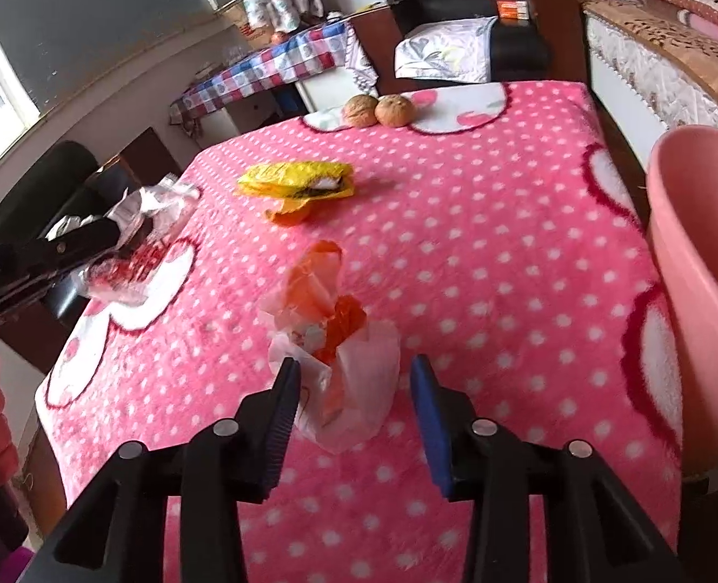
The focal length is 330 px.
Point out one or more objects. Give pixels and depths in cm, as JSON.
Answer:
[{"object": "pink-blanketed counter", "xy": [489, 259], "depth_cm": 16.8}, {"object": "orange-and-white wrapper", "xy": [337, 350], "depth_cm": 11.8}]

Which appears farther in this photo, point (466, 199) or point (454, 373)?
point (466, 199)

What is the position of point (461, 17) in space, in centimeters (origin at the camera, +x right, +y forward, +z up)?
(49.9, 113.3, 130.7)

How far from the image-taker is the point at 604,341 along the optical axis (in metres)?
0.113

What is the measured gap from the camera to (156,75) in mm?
1453

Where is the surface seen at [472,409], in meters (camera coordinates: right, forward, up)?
(0.033, 0.088, -0.034)

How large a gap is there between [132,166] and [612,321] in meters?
1.273

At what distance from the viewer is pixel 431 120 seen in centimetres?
27.9

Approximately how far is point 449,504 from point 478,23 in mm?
1512

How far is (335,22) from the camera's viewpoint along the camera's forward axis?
1083 millimetres

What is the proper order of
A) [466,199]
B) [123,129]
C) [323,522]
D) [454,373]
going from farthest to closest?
[123,129], [466,199], [454,373], [323,522]

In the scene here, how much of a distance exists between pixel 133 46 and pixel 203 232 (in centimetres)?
208.4

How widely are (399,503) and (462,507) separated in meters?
0.024

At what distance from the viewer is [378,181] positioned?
24.7 cm

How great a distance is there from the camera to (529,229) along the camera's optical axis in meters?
0.168

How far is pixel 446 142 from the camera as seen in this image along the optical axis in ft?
0.823

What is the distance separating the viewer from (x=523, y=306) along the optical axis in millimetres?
144

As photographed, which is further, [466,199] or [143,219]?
[466,199]
